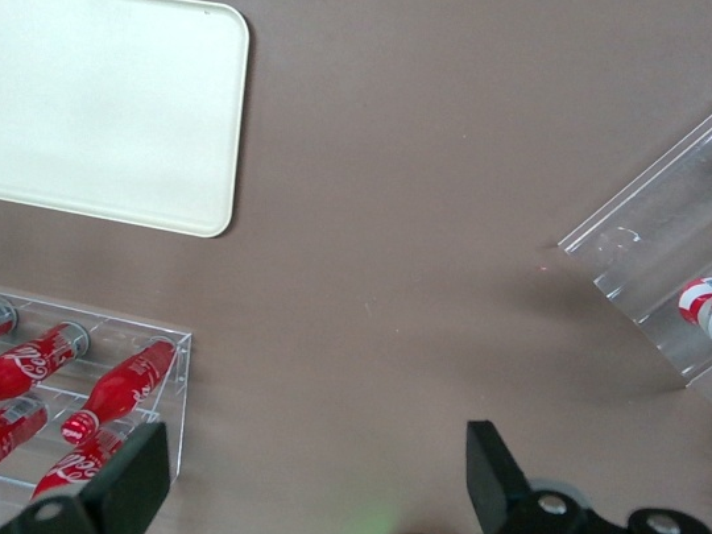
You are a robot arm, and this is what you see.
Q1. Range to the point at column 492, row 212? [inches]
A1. I'd estimate 23.2 inches.

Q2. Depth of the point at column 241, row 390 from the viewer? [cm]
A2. About 67.6 centimeters.

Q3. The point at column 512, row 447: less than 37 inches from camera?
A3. yes

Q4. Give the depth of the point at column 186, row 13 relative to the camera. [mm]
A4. Roughly 554 millimeters.

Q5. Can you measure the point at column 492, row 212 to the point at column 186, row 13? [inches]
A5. About 15.7 inches.

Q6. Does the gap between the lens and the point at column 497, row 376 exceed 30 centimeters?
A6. yes

